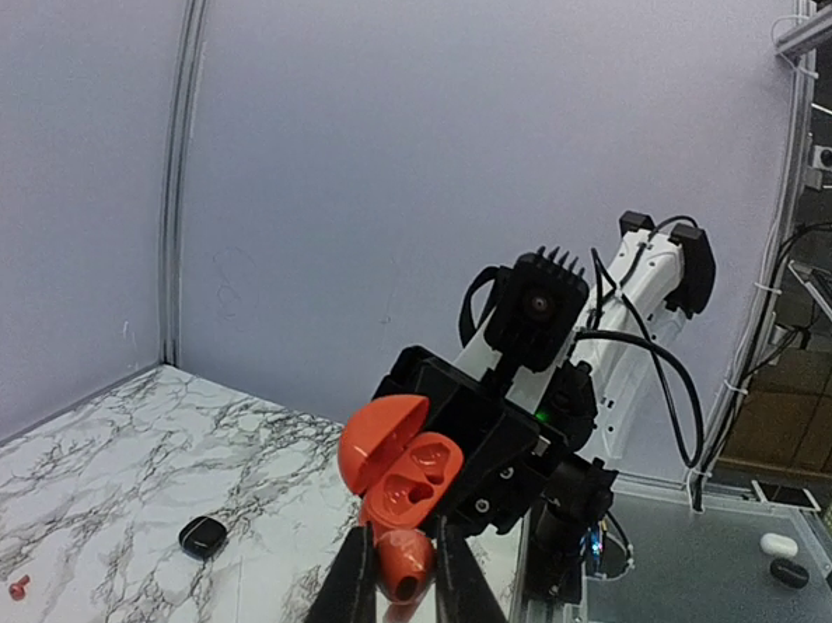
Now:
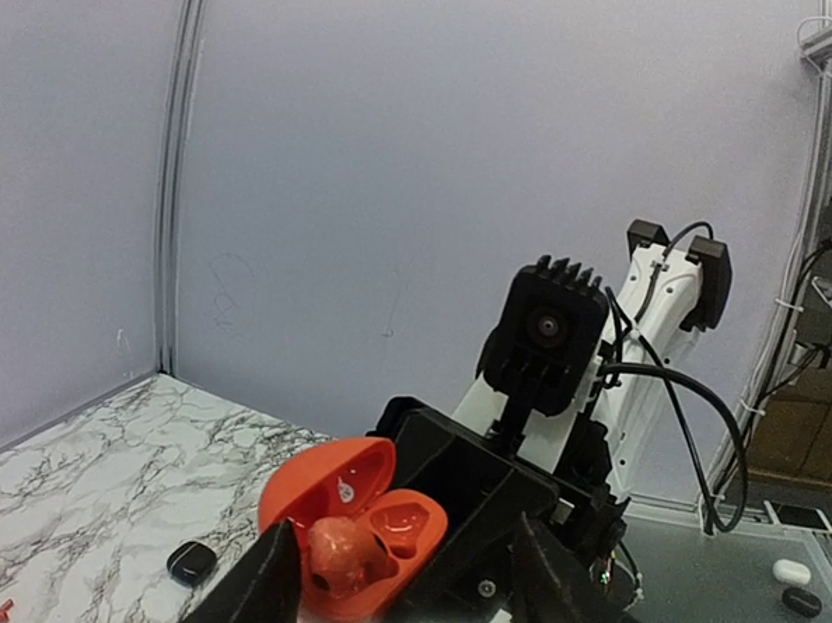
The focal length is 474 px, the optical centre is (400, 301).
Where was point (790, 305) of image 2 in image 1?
[769, 289]
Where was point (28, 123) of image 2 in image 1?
[40, 121]
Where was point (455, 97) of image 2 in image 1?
[448, 96]
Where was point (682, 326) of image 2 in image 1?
[667, 305]
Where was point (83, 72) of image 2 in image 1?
[92, 72]
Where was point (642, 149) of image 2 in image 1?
[624, 142]
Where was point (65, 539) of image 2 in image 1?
[78, 518]
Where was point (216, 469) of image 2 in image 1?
[222, 451]
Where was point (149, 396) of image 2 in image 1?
[154, 386]
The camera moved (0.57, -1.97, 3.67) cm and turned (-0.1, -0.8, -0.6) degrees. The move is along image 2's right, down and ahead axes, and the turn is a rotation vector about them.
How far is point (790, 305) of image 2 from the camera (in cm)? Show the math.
Same point in image 1: (769, 289)
Lens distortion: too large to triangulate
Depth ≈ 49.9 cm
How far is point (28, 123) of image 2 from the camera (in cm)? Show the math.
Same point in image 1: (40, 121)
Lens distortion: too large to triangulate
Depth ≈ 48.3 cm
